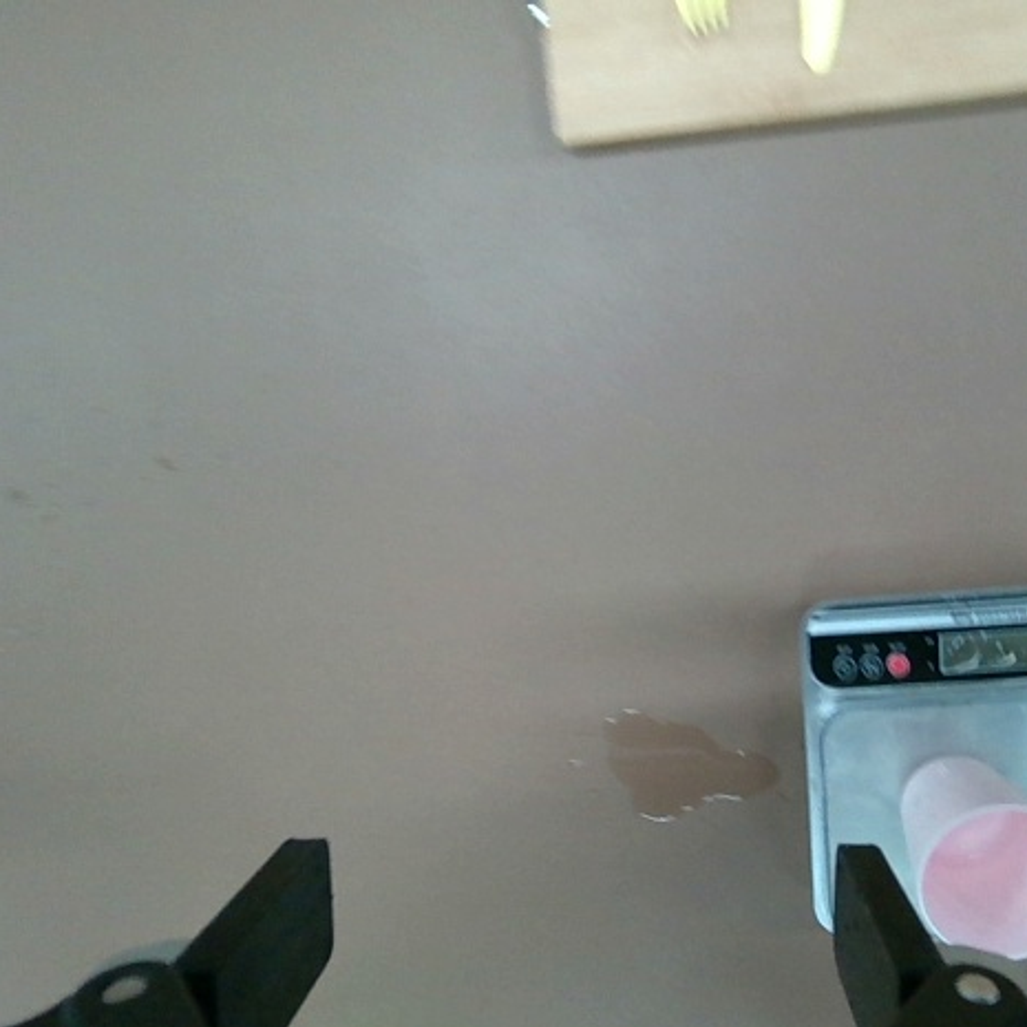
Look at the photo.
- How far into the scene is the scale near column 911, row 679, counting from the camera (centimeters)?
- About 47.5 centimeters.
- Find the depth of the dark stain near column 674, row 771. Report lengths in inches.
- About 20.2 inches.
